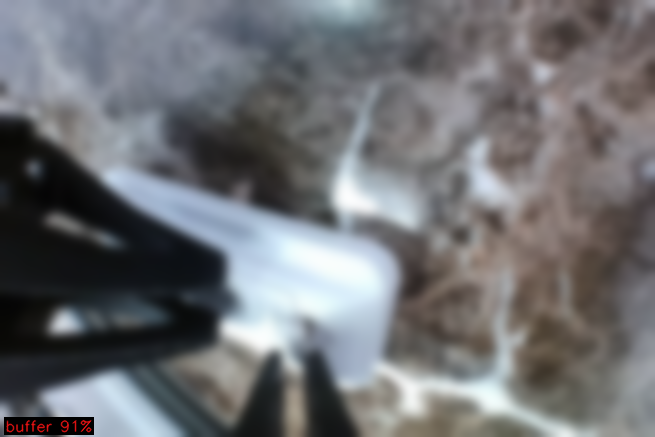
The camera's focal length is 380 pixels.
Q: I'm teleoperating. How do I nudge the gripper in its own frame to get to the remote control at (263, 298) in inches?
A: For the tool tip to get to the remote control at (263, 298), move it 0.3 inches to the left, 0.5 inches up and 0.5 inches forward.
